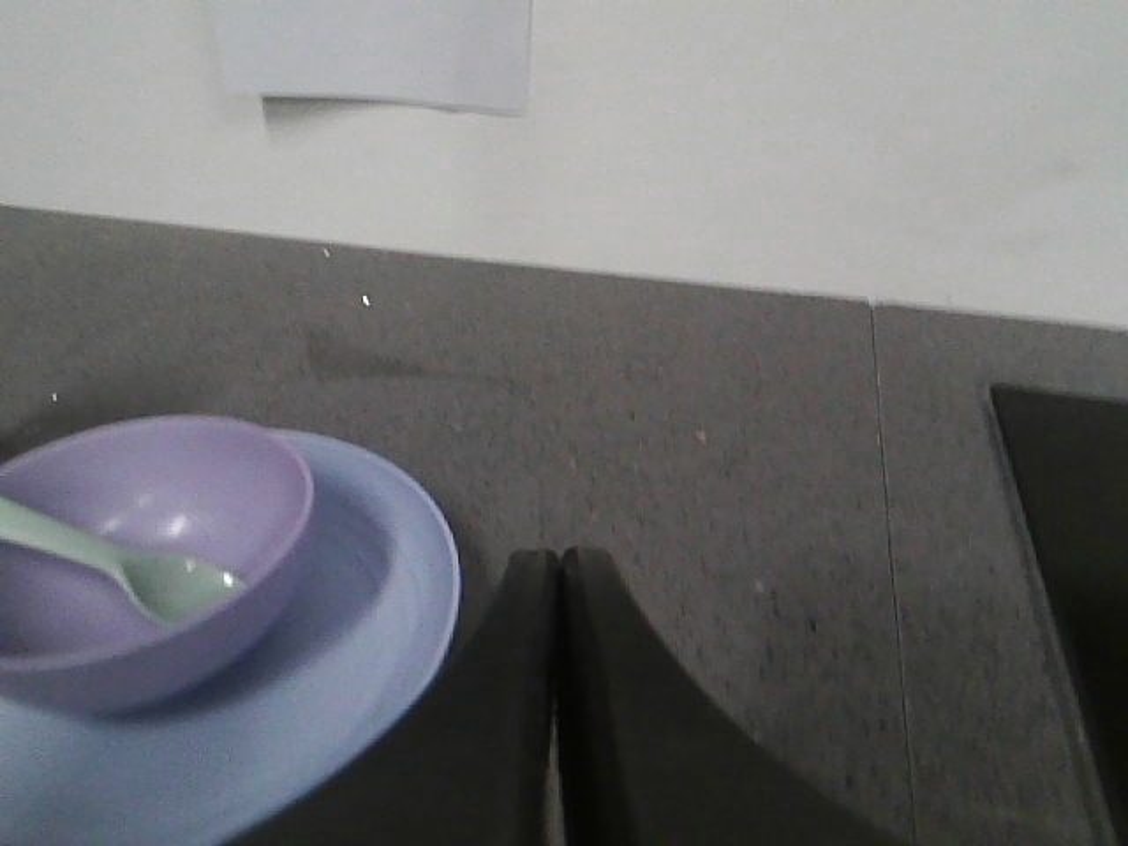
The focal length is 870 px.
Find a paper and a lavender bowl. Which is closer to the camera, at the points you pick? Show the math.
Paper: pixel (452, 53), depth ≈ 56.5 cm
Lavender bowl: pixel (214, 489), depth ≈ 37.1 cm
Compare the depths: 37.1 < 56.5
Closer to the camera: lavender bowl
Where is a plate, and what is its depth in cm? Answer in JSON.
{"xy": [189, 771], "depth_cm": 28.5}
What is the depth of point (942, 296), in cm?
57.2
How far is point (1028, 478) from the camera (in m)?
0.419
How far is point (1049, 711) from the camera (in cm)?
31.4
